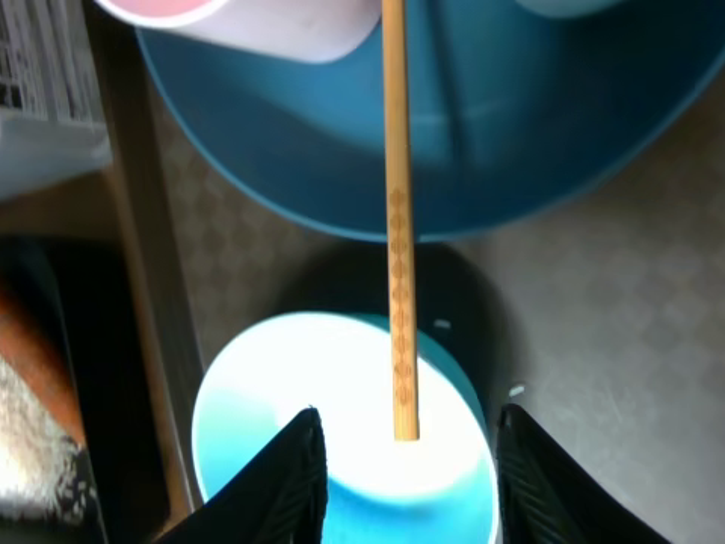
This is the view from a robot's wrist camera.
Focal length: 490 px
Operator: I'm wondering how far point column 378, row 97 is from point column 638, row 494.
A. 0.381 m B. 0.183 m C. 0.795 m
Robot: B. 0.183 m
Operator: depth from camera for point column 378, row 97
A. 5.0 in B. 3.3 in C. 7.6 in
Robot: C. 7.6 in
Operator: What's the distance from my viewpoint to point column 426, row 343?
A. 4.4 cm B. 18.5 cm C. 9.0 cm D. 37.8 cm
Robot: B. 18.5 cm
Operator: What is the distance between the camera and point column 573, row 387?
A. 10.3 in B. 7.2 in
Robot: B. 7.2 in
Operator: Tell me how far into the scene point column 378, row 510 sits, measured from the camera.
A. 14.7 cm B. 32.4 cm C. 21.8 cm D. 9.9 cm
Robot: C. 21.8 cm
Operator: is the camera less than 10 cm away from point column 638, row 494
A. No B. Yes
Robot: A. No
